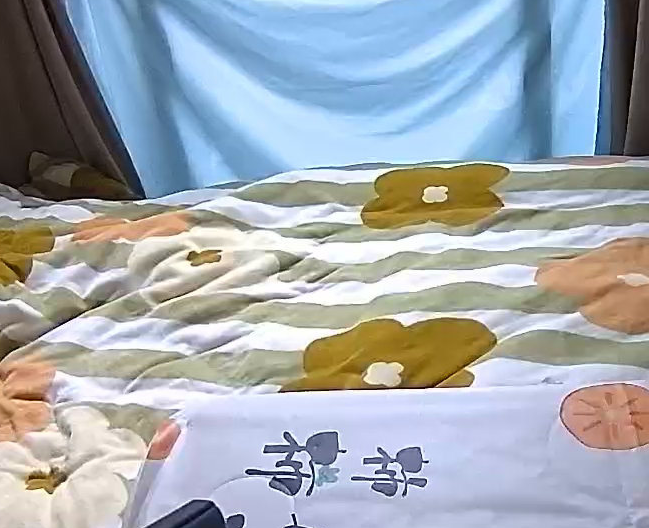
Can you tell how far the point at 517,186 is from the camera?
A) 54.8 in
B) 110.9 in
A)
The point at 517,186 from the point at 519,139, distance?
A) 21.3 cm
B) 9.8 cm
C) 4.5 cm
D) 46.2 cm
D)
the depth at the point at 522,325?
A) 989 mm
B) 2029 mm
A)
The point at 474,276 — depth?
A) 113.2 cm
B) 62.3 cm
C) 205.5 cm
A)
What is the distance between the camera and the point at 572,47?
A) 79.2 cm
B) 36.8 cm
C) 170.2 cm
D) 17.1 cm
C)
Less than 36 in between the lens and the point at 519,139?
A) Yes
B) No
B)
